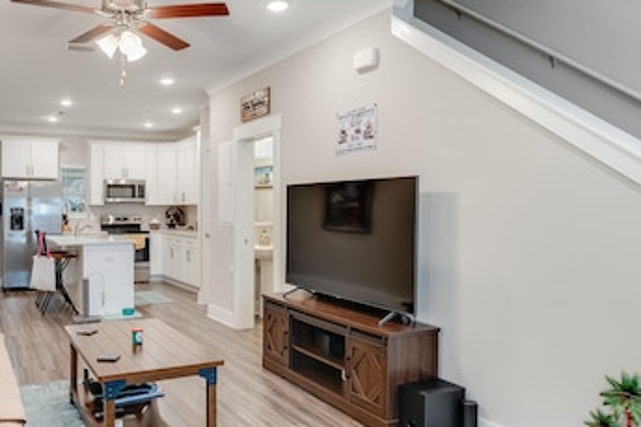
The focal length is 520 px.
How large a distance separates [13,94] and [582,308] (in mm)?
6085

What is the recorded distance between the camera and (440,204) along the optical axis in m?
3.43

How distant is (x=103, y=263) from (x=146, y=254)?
10.0 ft

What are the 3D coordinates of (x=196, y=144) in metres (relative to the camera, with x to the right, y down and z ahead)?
(-2.10, -1.15, 8.33)

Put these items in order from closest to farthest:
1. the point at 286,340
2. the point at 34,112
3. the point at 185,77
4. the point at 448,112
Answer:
the point at 448,112, the point at 286,340, the point at 185,77, the point at 34,112

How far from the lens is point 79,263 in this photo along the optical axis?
5.65m

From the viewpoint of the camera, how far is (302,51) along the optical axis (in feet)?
14.6

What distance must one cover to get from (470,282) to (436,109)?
3.50 feet

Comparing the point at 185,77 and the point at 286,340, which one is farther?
the point at 185,77

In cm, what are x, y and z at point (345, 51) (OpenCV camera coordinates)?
(15, -123, 401)

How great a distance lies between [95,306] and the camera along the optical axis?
5575mm

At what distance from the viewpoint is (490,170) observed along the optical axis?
3.17 meters

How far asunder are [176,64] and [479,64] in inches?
116

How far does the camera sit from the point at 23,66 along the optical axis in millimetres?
4597

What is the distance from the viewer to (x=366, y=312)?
3668mm

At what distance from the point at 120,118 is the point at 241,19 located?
4509 mm

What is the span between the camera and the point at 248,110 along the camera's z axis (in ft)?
16.9

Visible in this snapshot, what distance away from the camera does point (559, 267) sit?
9.54ft

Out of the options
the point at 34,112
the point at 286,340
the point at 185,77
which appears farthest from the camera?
the point at 34,112

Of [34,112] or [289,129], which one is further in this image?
[34,112]

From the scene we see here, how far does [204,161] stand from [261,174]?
3.10 ft

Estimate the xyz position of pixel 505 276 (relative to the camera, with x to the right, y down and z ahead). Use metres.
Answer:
(0.96, 0.34, 3.12)

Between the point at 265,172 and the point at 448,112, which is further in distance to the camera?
the point at 265,172
